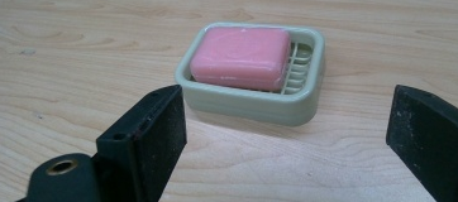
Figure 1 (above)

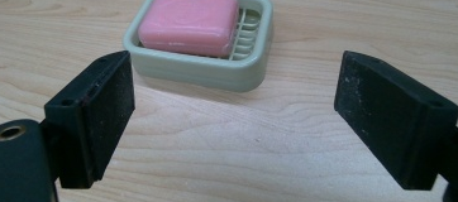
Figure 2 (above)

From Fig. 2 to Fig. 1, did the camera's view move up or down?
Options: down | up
up
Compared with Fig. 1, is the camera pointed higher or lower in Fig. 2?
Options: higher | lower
lower
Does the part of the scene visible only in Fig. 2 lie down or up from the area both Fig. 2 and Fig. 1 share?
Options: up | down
down
